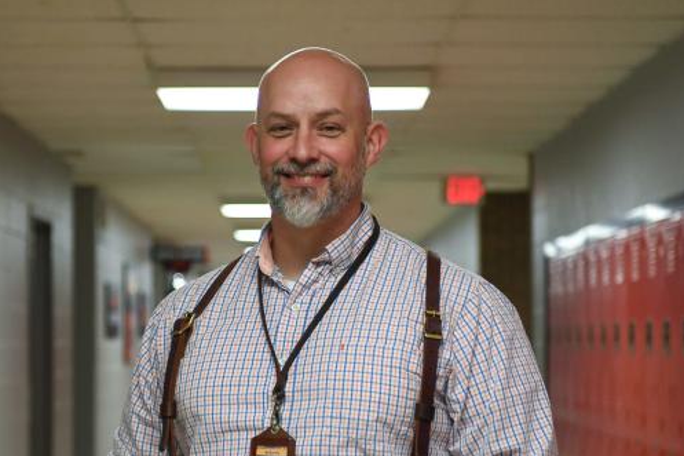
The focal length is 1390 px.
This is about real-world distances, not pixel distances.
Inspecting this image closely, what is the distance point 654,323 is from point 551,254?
2284mm

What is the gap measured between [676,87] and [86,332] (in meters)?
5.63

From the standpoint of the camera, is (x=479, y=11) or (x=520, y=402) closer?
(x=520, y=402)

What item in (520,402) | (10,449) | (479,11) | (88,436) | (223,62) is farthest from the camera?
(88,436)

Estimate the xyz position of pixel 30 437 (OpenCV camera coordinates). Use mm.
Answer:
(-1774, 1192, 7831)

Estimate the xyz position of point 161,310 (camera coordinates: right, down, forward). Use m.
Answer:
(-0.25, 0.12, 1.95)

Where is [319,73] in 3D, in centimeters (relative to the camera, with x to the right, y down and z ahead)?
(-3, -19, 177)

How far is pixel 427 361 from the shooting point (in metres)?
1.69

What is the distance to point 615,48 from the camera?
517 centimetres

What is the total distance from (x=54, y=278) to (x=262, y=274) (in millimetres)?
6221

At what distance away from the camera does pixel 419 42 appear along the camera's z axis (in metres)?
5.03

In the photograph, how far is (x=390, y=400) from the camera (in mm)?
1676

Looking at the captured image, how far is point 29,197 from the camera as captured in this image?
721 centimetres

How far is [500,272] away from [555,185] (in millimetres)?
3487

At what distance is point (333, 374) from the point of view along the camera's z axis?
1.70m

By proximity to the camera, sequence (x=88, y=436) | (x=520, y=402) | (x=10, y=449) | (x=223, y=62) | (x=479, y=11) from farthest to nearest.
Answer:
(x=88, y=436) > (x=10, y=449) > (x=223, y=62) > (x=479, y=11) > (x=520, y=402)

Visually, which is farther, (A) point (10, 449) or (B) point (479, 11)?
(A) point (10, 449)

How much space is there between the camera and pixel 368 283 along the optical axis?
1.78 metres

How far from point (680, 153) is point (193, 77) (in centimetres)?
191

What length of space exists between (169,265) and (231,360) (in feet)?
44.3

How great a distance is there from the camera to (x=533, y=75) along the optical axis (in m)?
5.69

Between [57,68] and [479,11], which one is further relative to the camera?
[57,68]

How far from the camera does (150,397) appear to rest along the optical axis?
1890mm
